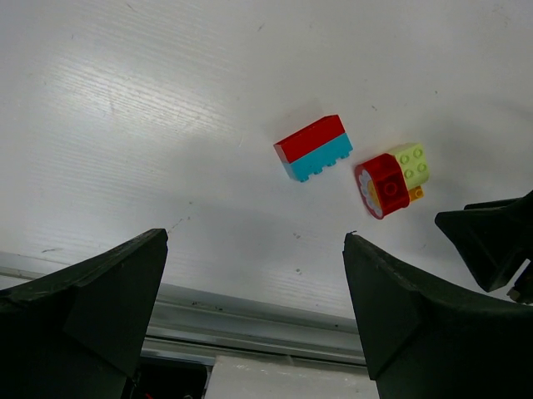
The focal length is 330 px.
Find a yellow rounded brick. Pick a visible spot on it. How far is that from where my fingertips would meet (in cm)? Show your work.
Where the fingertips would meet: pixel (253, 239), depth ≈ 14.9 cm
Yellow rounded brick: pixel (410, 155), depth ≈ 32.8 cm
Ahead = object depth - fingertip depth = 32.8 - 14.9 = 17.9 cm
Right of the fingertips ≈ 15.1 cm
Down from the fingertips ≈ -6.4 cm
Distance = sqrt(ahead^2 + right^2 + down^2) = sqrt(17.9^2 + 15.1^2 + (-6.4)^2) = 24.3 cm
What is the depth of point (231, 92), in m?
0.317
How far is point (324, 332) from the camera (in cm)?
40.1
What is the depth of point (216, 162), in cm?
32.6
